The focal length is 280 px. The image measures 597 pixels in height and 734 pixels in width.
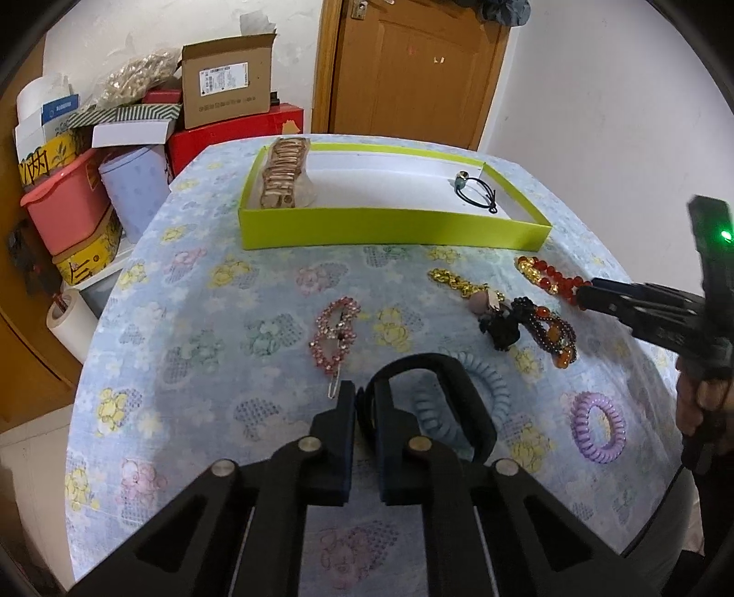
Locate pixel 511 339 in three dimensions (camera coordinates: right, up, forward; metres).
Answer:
(0.088, -0.015, 0.151)

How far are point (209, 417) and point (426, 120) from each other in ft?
4.226

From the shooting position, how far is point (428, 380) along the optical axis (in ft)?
0.463

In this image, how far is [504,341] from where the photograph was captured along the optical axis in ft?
0.493

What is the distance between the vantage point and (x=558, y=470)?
11.1 centimetres

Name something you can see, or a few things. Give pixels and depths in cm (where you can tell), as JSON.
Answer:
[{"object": "pink rhinestone clip", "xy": [333, 335], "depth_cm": 15.3}, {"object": "lime-green tray", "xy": [395, 228], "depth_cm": 20.1}, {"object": "gold chain", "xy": [454, 280]}, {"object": "purple coil hair tie", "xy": [599, 427]}, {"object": "wooden door", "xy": [413, 69]}, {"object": "pink bin", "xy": [64, 207]}]

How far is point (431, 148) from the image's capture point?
40.8 cm

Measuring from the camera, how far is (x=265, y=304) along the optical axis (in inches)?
6.37

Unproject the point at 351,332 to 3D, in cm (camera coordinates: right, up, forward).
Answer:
(-0.7, -1.0, 15.6)

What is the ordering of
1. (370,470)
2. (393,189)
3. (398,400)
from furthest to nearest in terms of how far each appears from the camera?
1. (393,189)
2. (398,400)
3. (370,470)

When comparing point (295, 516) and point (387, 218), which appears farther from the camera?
point (387, 218)

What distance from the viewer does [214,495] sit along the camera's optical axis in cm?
5.2

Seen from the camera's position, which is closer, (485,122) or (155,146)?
(155,146)

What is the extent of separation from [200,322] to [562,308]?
270 mm

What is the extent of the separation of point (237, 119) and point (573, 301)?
818 millimetres

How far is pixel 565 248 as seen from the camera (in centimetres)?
26.5

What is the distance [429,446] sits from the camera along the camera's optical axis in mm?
74

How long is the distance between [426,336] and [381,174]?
0.221 m
